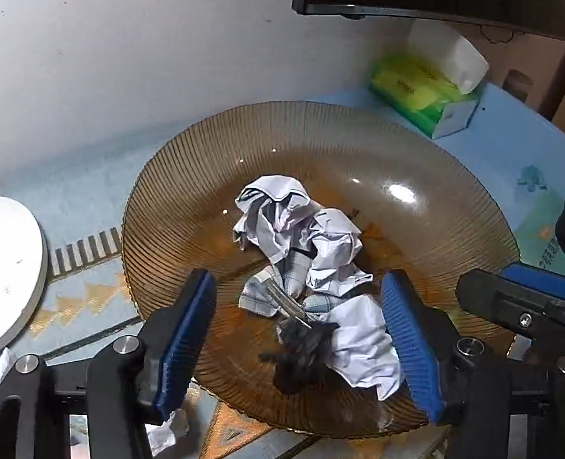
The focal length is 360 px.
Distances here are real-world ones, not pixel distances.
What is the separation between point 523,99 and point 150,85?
2.728 ft

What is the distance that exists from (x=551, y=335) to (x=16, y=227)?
35.3 cm

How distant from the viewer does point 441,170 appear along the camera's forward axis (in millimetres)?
288

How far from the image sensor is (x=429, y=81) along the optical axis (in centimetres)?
43.0

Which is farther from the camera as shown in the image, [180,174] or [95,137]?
[95,137]

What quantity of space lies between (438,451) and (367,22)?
1.584ft

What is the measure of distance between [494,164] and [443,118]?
102mm

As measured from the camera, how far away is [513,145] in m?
0.433

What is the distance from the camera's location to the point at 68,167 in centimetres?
30.7

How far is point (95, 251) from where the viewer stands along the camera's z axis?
0.261 m

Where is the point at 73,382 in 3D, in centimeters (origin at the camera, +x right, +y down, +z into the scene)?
(-5.0, 3.8, 7.0)

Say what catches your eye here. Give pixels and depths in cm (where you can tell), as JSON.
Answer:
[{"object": "black toy", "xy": [300, 357], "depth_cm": 18.6}, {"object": "amber ribbed glass plate", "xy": [195, 168]}, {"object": "paper wads", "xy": [300, 238], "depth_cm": 25.6}]

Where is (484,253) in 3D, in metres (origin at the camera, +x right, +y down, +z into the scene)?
(0.154, 0.022, 0.242)

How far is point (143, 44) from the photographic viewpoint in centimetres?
27.8

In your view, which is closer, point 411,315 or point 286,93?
point 411,315

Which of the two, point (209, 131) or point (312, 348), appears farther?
point (209, 131)

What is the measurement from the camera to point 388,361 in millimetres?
189

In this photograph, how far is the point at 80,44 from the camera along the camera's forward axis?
0.241 metres
